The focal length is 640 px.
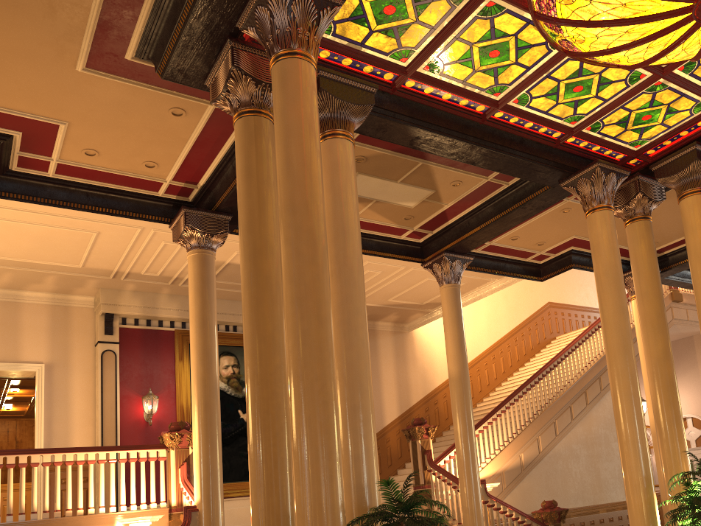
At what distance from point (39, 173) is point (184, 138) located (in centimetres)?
194

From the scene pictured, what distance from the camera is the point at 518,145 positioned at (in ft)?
26.7

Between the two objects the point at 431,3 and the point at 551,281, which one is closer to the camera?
the point at 431,3

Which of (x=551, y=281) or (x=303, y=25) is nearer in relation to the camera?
(x=303, y=25)

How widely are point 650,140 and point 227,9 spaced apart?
5.65 m

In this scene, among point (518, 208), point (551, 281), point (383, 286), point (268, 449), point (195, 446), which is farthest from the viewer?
point (551, 281)

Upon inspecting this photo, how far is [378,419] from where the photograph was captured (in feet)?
50.0

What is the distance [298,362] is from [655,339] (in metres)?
5.72

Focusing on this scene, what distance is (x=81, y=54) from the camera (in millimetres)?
6544

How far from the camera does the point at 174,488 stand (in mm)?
8716

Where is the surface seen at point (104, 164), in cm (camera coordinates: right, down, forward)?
(-295, -113, 833)

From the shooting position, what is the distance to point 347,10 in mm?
6172

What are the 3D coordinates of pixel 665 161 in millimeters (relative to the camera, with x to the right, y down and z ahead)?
(4042, -1306, 8340)

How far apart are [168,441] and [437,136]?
17.7 feet

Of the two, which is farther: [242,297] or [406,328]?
[406,328]

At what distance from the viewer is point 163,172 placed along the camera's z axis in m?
8.58

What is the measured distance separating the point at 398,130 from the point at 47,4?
3403mm

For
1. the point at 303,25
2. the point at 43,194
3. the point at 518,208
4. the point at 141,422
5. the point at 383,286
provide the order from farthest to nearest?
the point at 383,286
the point at 141,422
the point at 518,208
the point at 43,194
the point at 303,25

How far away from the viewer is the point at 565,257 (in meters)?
12.2

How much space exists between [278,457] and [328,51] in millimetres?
3901

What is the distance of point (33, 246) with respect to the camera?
34.9 ft

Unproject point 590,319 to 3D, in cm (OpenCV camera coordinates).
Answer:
(790, 178, 2050)

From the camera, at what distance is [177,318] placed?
43.5ft
